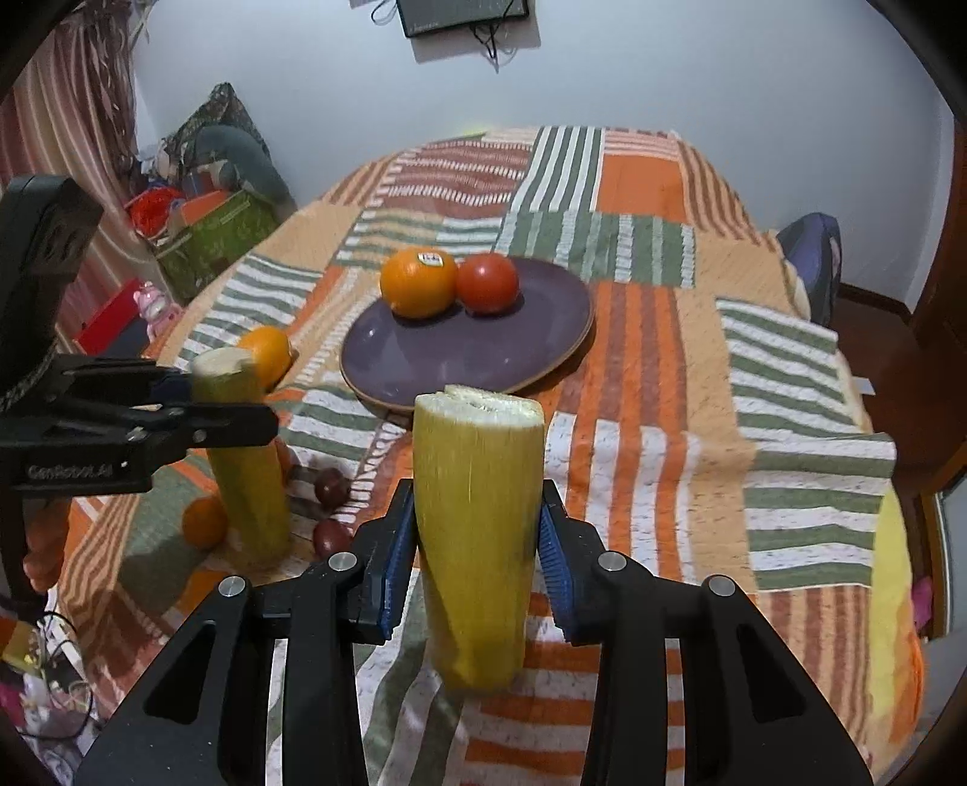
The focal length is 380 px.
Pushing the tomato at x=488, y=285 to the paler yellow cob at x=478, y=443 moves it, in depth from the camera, closer
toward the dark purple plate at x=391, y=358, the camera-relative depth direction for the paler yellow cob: farther
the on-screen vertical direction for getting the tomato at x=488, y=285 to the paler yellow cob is down
